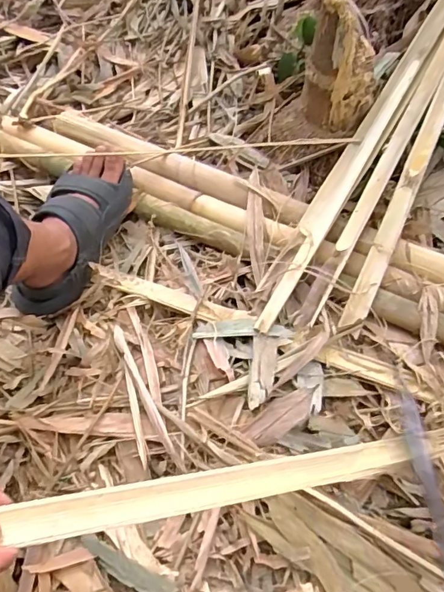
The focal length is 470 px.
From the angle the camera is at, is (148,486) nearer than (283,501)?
Yes

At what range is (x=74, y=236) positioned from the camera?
2.129 feet

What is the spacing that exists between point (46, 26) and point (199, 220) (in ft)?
2.505

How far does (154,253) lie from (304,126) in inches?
12.79

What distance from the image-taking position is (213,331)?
0.630 m

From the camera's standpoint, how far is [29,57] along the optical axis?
39.15 inches

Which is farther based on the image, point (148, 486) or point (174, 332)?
point (174, 332)

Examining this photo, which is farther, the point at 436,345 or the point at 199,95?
the point at 199,95

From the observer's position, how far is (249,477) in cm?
35.0

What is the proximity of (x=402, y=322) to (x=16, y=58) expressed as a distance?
3.098 feet

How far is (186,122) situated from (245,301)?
1.399 ft

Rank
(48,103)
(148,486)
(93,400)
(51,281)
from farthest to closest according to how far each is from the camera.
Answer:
(48,103), (51,281), (93,400), (148,486)

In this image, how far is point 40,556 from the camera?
1.588 ft

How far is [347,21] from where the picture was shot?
632mm

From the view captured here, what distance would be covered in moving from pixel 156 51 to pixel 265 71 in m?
0.270

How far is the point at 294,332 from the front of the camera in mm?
636

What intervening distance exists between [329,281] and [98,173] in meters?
0.384

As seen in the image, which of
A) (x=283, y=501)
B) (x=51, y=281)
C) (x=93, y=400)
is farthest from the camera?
(x=51, y=281)

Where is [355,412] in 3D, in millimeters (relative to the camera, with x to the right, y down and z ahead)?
(166, 145, 602)

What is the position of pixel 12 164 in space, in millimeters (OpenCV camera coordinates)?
(-375, -237, 820)

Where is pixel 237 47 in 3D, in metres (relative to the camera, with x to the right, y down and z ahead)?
(0.035, -0.569, 1.060)

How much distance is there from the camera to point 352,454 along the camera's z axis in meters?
0.396

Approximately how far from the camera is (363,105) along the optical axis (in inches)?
28.62
